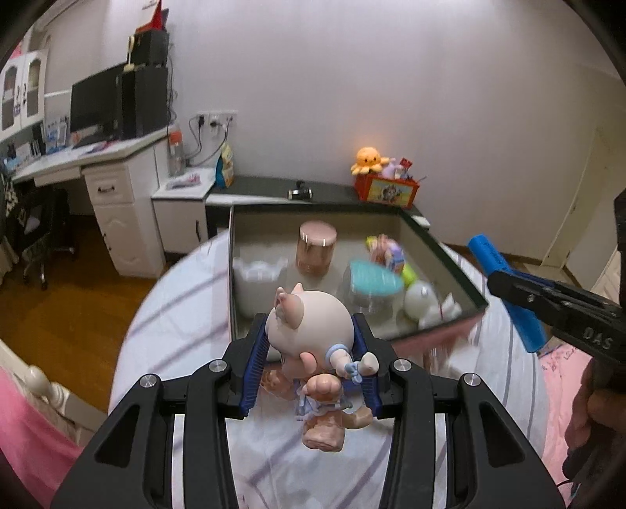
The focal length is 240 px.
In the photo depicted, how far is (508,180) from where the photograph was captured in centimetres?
137.4

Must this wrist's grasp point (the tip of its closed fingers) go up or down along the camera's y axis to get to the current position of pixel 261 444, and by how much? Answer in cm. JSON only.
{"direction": "down", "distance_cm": 11.3}

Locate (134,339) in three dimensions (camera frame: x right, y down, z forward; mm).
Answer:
(-181, 86, 194)

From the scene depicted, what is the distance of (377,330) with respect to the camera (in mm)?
251

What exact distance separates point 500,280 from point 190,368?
262mm

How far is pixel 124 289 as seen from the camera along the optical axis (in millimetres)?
1050

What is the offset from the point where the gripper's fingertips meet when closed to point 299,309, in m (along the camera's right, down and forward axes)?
(-0.003, -0.015, -0.039)

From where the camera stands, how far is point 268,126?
3.913ft

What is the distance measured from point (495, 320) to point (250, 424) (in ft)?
1.17

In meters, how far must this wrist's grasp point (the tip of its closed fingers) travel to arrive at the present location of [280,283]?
0.10

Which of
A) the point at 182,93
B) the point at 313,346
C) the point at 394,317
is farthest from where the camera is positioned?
the point at 182,93

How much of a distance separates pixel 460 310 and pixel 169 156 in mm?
1428

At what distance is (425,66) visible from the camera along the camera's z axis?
0.94m

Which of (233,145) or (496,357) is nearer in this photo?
(496,357)

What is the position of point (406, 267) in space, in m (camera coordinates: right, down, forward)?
(0.138, 0.014, 0.318)

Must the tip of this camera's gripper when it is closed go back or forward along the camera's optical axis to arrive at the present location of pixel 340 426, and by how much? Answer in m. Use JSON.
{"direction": "back", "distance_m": 0.041}

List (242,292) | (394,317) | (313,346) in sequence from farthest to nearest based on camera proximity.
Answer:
(394,317), (242,292), (313,346)

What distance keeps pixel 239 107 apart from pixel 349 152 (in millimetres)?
690

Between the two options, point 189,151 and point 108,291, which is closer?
point 108,291

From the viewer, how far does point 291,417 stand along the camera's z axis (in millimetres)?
170

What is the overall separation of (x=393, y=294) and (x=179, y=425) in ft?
0.80

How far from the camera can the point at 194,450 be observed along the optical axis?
0.04 metres

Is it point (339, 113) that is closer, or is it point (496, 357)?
point (496, 357)

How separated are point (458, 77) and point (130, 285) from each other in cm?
231.9

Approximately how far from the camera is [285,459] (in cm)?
13.8

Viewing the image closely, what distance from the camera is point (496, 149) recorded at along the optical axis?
1230 millimetres

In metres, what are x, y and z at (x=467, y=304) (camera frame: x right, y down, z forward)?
(0.204, 0.059, 0.254)
